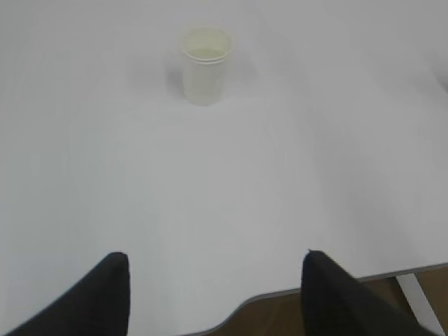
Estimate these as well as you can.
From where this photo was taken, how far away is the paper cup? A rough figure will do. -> The depth is 470 millimetres.
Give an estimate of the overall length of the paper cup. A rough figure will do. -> About 92 millimetres.
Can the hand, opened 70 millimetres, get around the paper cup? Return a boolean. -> true
